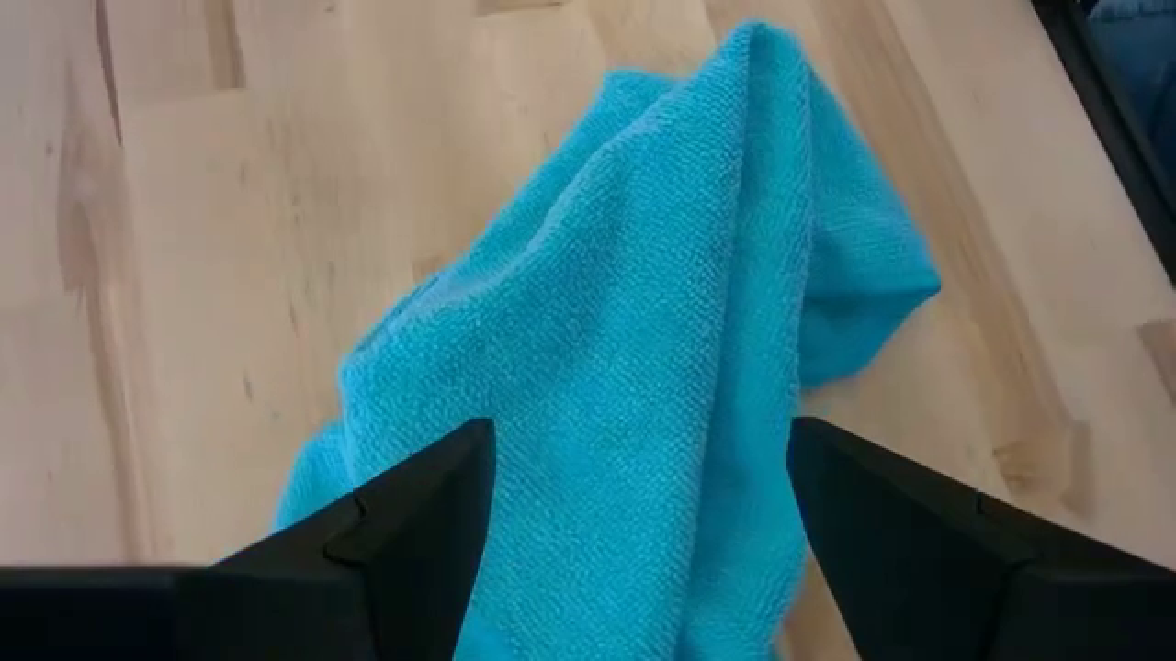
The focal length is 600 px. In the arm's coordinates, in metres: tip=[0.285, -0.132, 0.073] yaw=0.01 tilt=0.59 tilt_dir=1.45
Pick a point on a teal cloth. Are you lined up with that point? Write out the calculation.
Teal cloth: pixel (644, 369)
Where the gripper would land: (617, 451)
Error right in the picture ≈ 0.007 m
Error up in the picture ≈ 0.021 m
Picture right, in the arm's axes = (cos(yaw), sin(yaw)) = (cos(0.01), sin(0.01)) = (1.000, 0.010)
Picture up, in the arm's axes = (-sin(yaw), cos(yaw)) = (-0.010, 1.000)
Move = error right × picture right + error up × picture up = 0.007 × (1.000, 0.010) + 0.021 × (-0.010, 1.000) = (0.007, 0.021) m
Target = tip + move = (0.285, -0.132) + (0.007, 0.021) = (0.292, -0.111) m
Distance to move = √(0.007² + 0.021²) = 0.022 m
Lined up (within 0.02 m)? 0.022 ≥ 0.02, so no
